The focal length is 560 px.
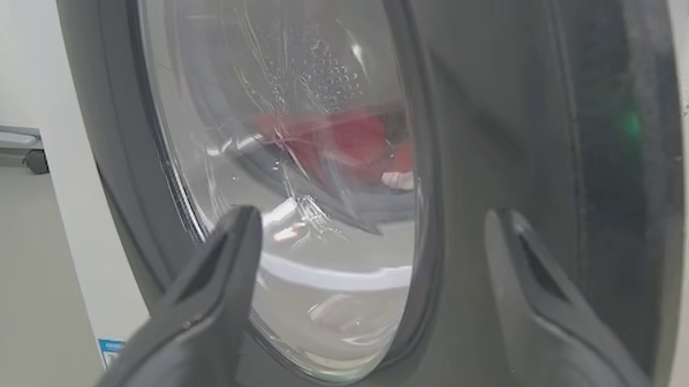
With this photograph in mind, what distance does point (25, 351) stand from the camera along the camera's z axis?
804 millimetres

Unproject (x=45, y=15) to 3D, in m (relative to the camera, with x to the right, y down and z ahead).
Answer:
(-0.237, -0.142, 0.456)

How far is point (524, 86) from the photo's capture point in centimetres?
10.9

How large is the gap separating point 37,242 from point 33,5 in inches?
27.59

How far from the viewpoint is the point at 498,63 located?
0.113 m

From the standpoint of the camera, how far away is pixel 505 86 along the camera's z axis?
11.3cm

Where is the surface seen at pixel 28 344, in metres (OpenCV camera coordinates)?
(-0.436, 0.210, 0.816)

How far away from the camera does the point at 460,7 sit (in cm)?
11.6

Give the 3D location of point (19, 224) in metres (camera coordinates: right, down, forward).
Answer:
(-0.611, 0.057, 1.105)

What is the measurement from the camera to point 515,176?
11.8 cm

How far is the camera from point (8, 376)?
0.767 m

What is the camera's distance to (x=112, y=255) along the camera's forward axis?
56.7cm

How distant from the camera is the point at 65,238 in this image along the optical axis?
3.433 feet
